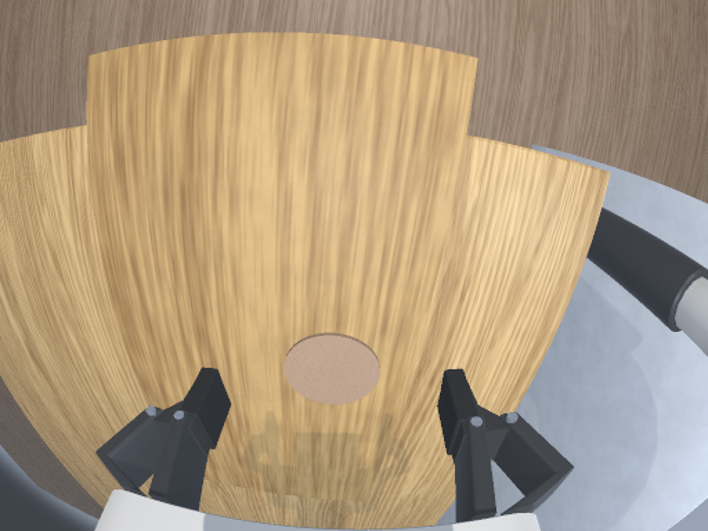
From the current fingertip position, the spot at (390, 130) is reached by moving 3.4 cm to the right, 10.6 cm up and 12.5 cm forward.
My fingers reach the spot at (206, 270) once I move 11.3 cm to the left, 0.0 cm up and 12.2 cm forward.
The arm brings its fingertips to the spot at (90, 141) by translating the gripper 21.3 cm to the left, 12.0 cm up and 12.2 cm forward.
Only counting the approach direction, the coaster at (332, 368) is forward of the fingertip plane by 11.8 cm.
